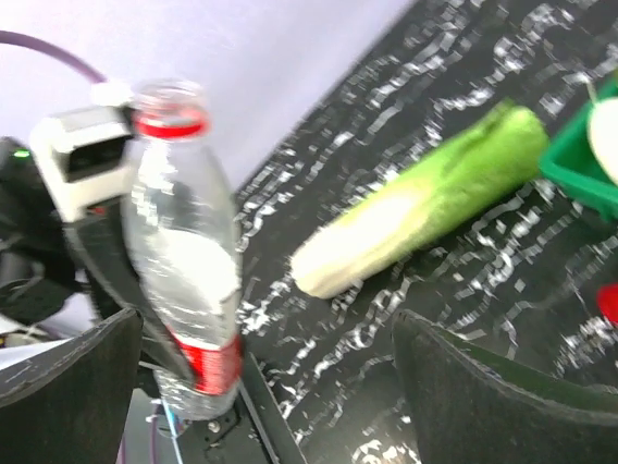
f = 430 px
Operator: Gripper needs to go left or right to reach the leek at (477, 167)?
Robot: Looks like right.
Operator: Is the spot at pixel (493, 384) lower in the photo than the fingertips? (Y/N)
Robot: Y.
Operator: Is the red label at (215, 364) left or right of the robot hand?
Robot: Left.
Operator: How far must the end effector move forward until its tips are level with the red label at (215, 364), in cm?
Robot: Something like 3.8 centimetres.
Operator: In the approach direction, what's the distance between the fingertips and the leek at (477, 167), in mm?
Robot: The leek at (477, 167): 258 millimetres.
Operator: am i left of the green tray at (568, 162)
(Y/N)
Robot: Y.
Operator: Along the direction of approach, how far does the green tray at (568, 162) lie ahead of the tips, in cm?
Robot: 23.6 centimetres in the pointing direction.
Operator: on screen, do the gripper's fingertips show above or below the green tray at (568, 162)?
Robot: In the frame, the gripper's fingertips are below the green tray at (568, 162).
